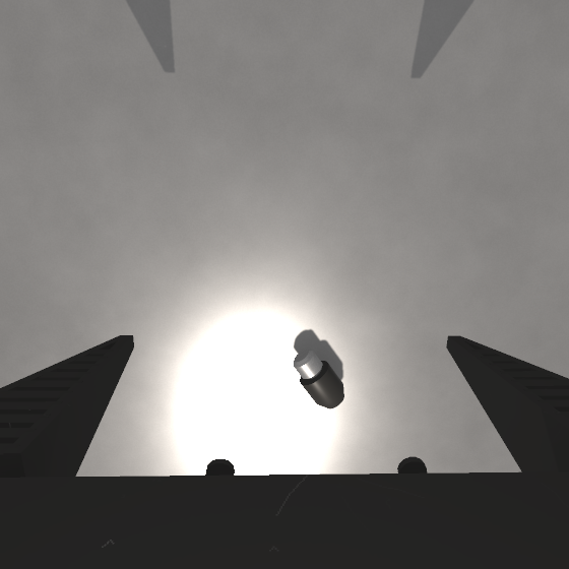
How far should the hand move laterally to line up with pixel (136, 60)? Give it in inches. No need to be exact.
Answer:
left: 3
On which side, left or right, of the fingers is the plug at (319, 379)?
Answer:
right
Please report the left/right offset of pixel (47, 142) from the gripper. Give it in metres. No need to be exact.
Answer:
left: 0.12
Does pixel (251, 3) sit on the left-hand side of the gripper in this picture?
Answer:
yes
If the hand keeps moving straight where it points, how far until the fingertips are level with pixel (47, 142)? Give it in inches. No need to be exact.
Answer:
4
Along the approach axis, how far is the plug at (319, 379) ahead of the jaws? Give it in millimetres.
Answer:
93
